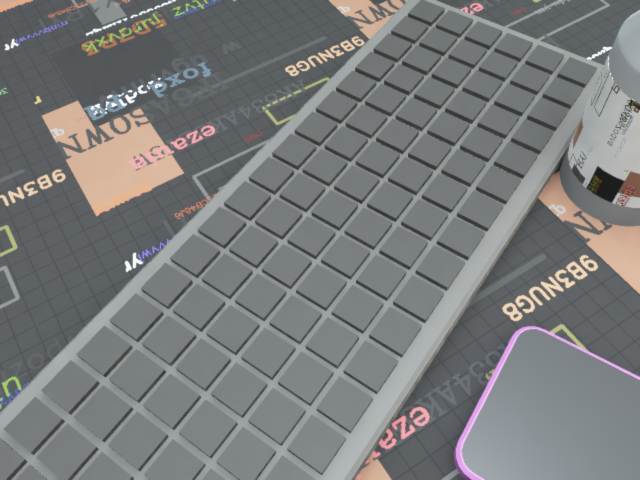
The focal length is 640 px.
Which is closer: the keyboard seen at (315, 270), the surface at (74, 179)?
keyboard seen at (315, 270)
depth of the surface at (579, 340)
I need it in centimeters. Leave out the unit.
28.2
Kindly provide the distance between the surface at (580, 171) and the surface at (375, 81). I need it in centimeters. Leave out the unit.
11.7
